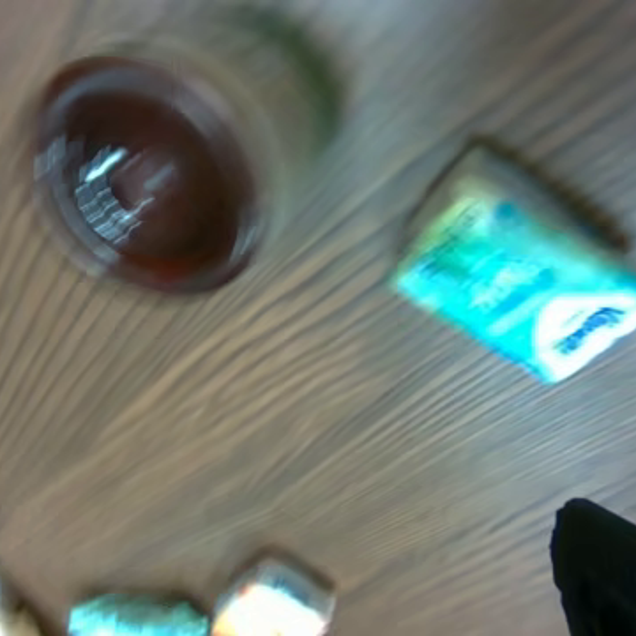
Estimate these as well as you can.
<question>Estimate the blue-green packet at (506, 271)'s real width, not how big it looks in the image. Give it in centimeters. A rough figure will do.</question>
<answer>5 cm</answer>
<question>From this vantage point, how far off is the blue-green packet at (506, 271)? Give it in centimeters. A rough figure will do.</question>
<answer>18 cm</answer>
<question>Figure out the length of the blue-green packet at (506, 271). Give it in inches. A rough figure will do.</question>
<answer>3 in</answer>
